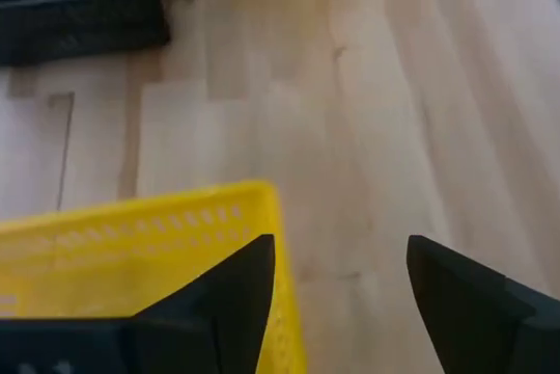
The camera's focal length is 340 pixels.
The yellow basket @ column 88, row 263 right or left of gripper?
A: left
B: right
A
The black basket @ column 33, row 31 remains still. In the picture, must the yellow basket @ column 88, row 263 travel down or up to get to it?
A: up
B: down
A
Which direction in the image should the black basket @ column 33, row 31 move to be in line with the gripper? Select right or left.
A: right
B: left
A
